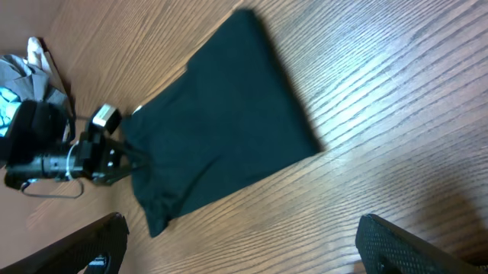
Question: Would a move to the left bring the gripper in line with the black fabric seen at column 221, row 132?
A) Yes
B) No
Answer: A

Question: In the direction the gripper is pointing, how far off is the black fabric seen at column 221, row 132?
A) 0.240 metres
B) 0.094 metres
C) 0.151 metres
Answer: A

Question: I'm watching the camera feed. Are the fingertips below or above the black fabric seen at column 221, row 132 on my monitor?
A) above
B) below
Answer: B

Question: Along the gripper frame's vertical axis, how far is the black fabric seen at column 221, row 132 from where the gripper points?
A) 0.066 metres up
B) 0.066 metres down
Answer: B

